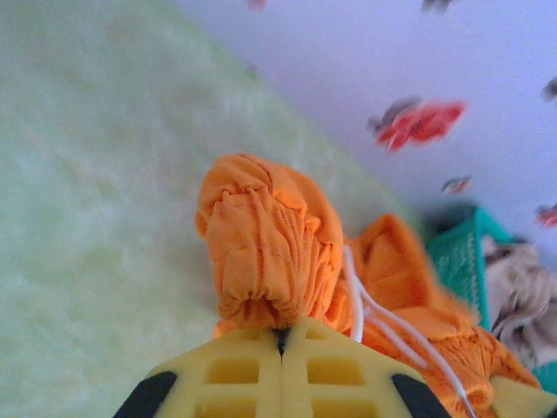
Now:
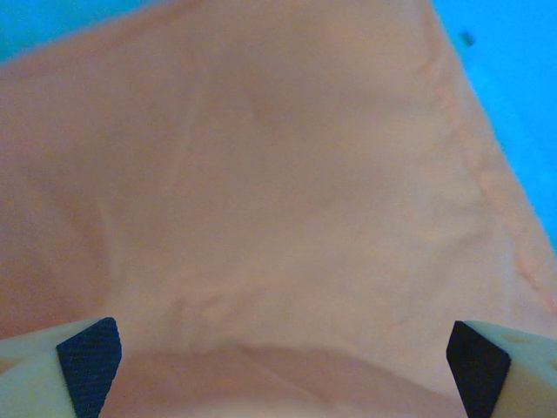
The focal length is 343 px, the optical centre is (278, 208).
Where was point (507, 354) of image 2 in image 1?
on the gripper
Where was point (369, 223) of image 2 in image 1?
[181, 176]
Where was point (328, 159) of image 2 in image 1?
[148, 141]
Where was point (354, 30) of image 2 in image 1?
[161, 70]
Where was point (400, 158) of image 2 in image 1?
[202, 141]
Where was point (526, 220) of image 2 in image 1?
[314, 179]
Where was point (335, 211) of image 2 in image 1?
[155, 169]
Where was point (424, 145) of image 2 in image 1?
[220, 133]
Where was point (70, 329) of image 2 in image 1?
on the gripper
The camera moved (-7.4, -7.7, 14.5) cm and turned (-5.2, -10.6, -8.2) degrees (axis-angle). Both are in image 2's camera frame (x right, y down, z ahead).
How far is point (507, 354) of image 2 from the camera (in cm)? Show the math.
Same point in image 1: it moves with the camera, so can't triangulate
Depth by eye ≈ 7.4 cm
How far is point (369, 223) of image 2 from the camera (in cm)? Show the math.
Same point in image 1: (181, 176)
Lens distortion: small
Without the rotation = (181, 176) rotated by (5.2, 10.6, 8.2) degrees = (253, 137)
Shift in x = 253 - 369 = -116 px
Pixels from centre = 253 - 278 = -25 px
Depth = (focal length * move right - pixels from centre * move ahead) / shift = (343 * (-7.4) - (-25) * 14.5) / (-116) = (-2538.2 - (-362.5)) / (-116) = -2175.7 / (-116) = 18.8 cm
